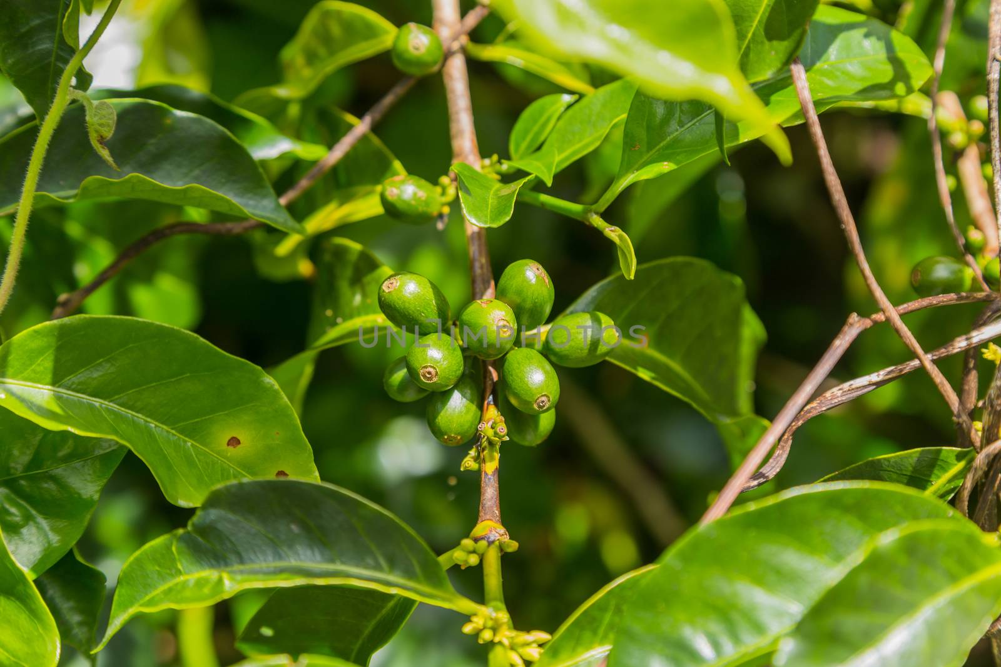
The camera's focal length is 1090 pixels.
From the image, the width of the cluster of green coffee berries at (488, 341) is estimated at 4 cm.
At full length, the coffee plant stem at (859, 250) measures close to 8 cm.
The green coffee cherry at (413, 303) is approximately 1 cm in width.
